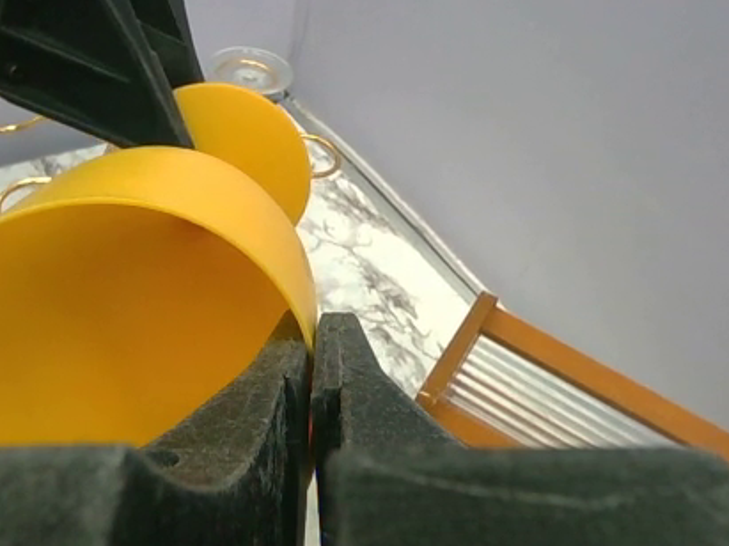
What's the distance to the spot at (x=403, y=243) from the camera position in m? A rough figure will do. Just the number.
0.91
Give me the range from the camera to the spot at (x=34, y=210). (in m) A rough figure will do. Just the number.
0.12
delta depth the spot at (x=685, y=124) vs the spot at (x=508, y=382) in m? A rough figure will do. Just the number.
0.19
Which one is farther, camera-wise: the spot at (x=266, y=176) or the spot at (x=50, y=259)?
spot at (x=266, y=176)
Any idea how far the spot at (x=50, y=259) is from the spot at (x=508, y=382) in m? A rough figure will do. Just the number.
0.31
